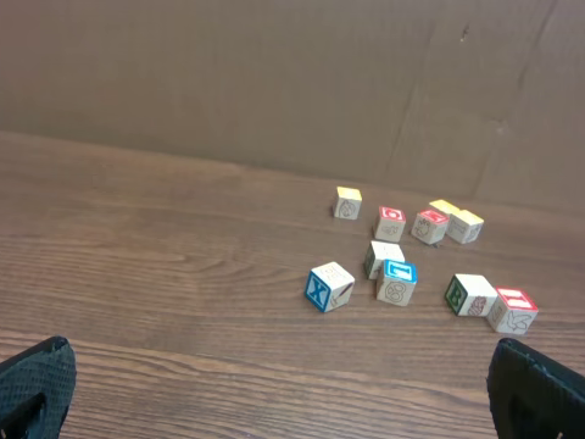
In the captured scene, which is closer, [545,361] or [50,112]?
[545,361]

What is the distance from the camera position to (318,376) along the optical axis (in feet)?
0.979

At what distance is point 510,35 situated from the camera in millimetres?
536

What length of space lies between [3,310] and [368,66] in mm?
508

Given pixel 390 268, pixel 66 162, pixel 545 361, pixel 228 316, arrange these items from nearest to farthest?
pixel 545 361 → pixel 228 316 → pixel 390 268 → pixel 66 162

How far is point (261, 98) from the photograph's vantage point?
58.1cm

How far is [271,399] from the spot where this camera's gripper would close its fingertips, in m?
0.202

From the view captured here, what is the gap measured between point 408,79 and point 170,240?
0.396 metres

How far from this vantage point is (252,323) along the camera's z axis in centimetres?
33.3

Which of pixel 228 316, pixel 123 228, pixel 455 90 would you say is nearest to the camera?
pixel 228 316

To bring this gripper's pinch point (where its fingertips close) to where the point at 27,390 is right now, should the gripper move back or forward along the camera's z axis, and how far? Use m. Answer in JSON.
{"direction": "back", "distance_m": 0.024}

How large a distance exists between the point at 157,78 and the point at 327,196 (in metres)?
0.302

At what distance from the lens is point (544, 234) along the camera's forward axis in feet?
1.893

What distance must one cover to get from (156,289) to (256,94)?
0.343 m

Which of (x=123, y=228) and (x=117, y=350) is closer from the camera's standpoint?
(x=117, y=350)

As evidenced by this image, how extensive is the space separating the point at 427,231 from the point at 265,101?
0.293 metres

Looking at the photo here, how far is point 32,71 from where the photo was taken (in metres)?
0.571

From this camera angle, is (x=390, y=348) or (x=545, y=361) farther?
(x=390, y=348)

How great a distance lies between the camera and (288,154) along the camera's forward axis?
623 mm

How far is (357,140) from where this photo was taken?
23.98 inches

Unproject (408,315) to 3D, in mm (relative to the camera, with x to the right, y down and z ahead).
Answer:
(109, 90, 376)

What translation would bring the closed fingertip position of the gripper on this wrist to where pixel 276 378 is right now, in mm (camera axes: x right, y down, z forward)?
(-7, 83, 194)

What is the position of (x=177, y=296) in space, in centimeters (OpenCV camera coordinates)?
(-10.1, 6.8, 34.4)

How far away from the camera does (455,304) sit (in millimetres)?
390

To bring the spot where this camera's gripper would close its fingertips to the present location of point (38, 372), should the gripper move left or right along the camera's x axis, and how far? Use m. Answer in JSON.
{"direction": "left", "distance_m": 0.045}

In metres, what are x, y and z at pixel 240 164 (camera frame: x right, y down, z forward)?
(-0.082, -0.088, 0.624)

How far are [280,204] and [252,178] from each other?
0.081m
